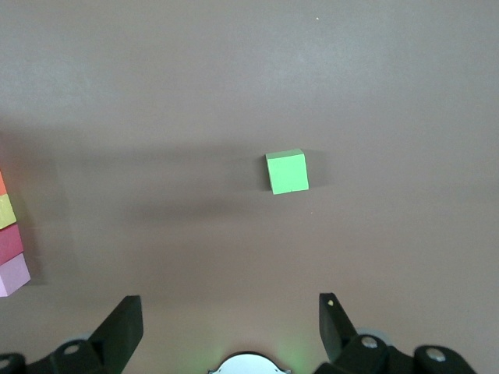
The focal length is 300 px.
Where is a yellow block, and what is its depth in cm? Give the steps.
Position in the image: (8, 218)
Opposite edges: (8, 195), (8, 225)
Size in the image = 225 - 195 = 30 px
True size: about 5.7 cm
Depth = focal length * true size / size in the image = 300 * 5.7 / 30 = 57.0 cm
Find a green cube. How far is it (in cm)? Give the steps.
Position in the image: (286, 165)
Opposite edges: (284, 151), (290, 191)
Size in the image = sqrt((290 - 284)^2 + (191 - 151)^2) = 40 px
True size: about 6.5 cm
Depth = focal length * true size / size in the image = 300 * 6.5 / 40 = 48.8 cm
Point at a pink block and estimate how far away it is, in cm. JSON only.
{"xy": [14, 274], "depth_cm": 58.7}
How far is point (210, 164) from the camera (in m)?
0.546
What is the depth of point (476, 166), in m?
0.529
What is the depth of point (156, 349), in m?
0.669
